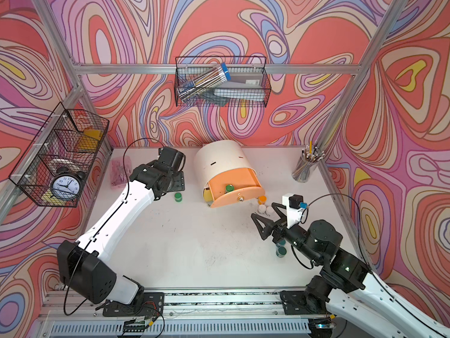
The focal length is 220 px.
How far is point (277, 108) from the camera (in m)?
1.08
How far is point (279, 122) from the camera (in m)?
1.15
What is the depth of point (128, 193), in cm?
49.6
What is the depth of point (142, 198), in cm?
49.3
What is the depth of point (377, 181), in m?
0.84
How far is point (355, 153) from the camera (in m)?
0.97
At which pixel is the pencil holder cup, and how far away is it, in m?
(310, 156), 0.965 m
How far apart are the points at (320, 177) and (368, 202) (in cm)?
24.2
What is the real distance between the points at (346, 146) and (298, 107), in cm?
28.7
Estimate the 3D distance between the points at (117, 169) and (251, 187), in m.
0.71
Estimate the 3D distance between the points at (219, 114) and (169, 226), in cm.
59.5
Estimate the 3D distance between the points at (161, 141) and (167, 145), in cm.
4.4
